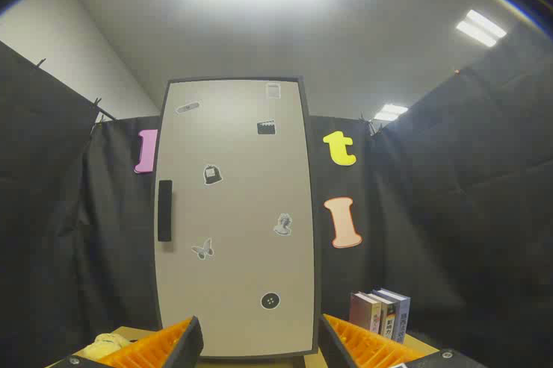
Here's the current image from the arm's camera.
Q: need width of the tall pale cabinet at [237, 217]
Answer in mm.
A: 342 mm.
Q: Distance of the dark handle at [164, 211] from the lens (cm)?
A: 49.5 cm.
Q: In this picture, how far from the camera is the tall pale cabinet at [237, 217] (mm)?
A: 513 mm.
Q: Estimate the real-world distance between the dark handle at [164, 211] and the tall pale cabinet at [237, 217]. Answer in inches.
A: 6.2 in.
